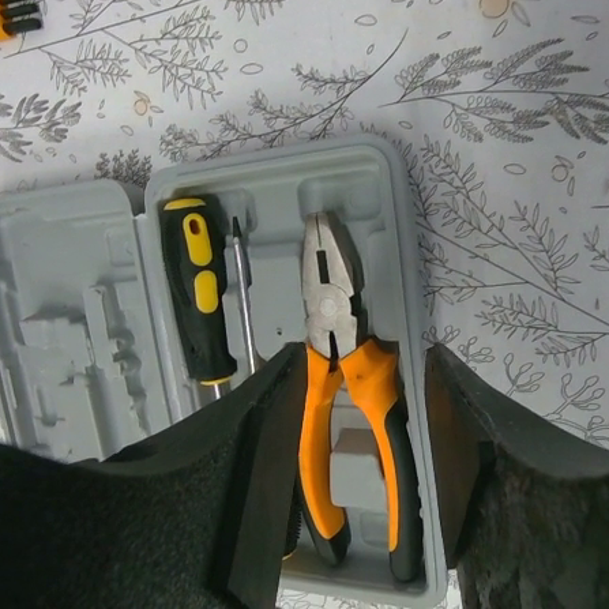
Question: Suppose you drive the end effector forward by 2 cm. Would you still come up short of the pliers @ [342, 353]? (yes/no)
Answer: Yes

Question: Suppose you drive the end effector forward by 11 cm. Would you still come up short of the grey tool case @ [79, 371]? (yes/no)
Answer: No

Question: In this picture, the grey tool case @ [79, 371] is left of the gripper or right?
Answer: Left

